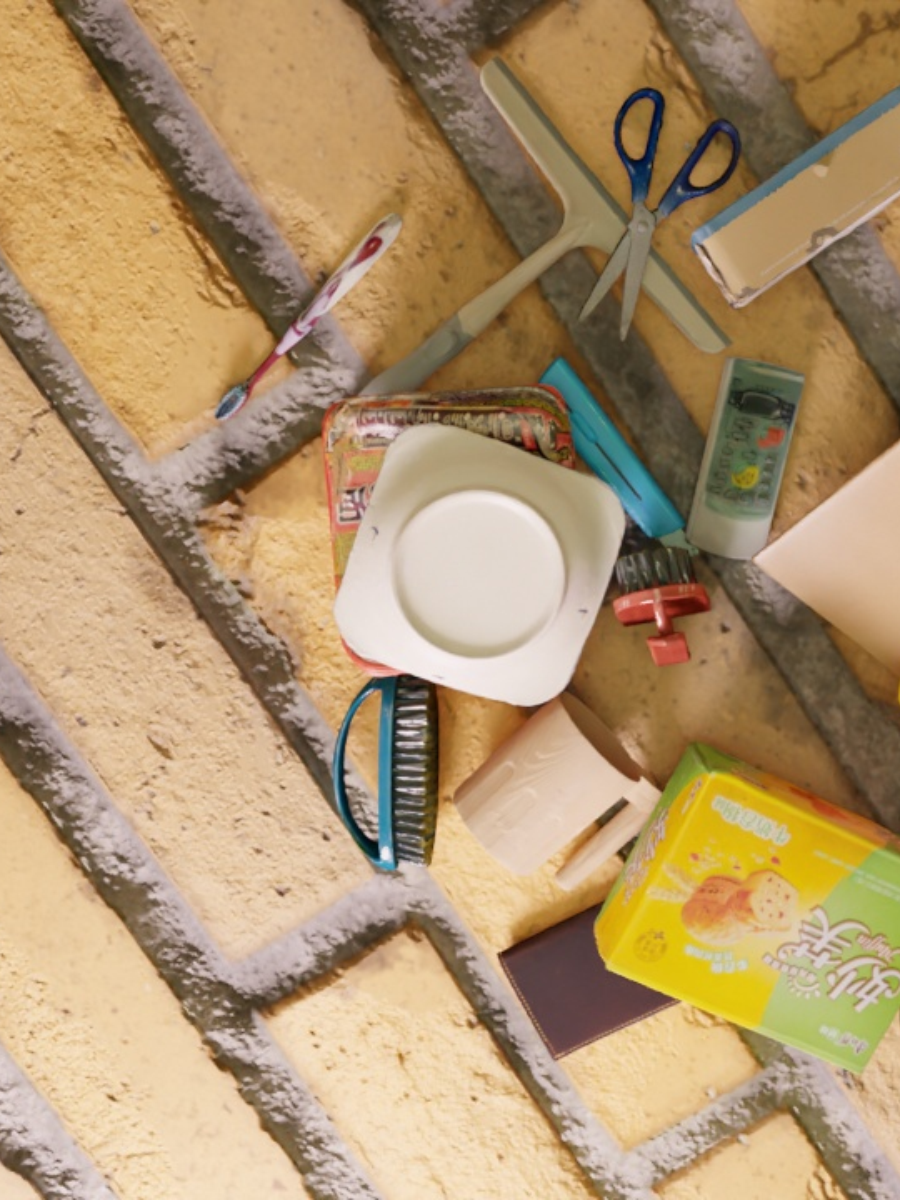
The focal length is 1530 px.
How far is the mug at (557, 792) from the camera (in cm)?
106.0
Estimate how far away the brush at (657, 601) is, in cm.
100.1
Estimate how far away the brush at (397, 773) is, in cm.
106.0
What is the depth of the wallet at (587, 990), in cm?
110.3
